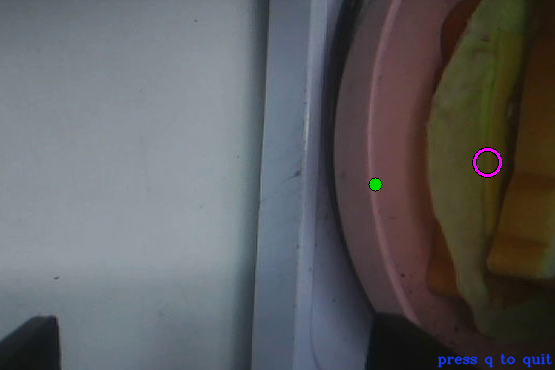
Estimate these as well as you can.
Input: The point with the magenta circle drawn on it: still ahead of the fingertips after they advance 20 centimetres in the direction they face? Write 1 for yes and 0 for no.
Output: 0
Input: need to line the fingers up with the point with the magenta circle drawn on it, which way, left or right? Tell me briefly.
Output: Right, judging by the image.
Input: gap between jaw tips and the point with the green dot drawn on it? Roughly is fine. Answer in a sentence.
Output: I'd put it at 8 centimetres.
